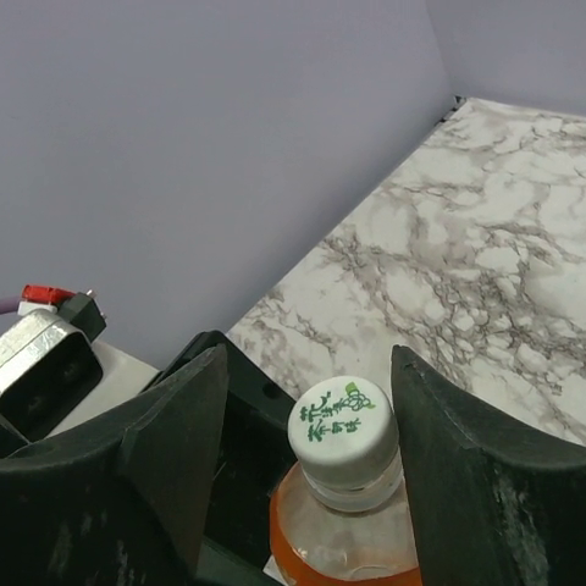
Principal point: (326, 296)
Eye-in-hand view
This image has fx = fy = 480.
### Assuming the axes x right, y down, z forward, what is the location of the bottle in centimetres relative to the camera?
[0.4, 6.0, 13.7]

